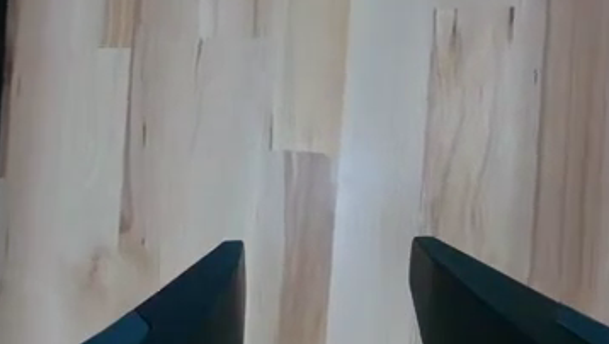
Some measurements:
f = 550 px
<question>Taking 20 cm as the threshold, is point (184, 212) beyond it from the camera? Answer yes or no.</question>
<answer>Yes</answer>
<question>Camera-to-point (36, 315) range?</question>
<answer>I'd estimate 34.1 cm.</answer>
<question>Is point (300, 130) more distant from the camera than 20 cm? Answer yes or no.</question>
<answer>Yes</answer>
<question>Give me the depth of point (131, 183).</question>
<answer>It's roughly 32.6 cm from the lens.</answer>
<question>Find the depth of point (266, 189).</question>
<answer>Point (266, 189) sits about 30.6 cm away.</answer>
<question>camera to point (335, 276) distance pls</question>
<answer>Depth: 29.7 cm.</answer>
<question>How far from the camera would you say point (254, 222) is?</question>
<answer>30.8 cm or so.</answer>
